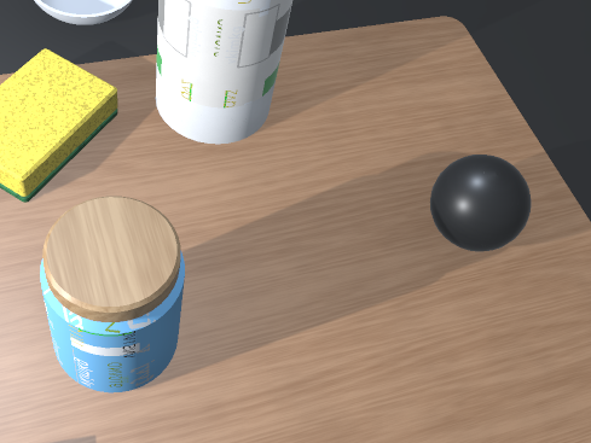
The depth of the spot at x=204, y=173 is 554 mm.
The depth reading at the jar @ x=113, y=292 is 374 mm.
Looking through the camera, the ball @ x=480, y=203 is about 505 mm away.
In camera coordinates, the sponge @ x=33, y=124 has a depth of 517 mm.
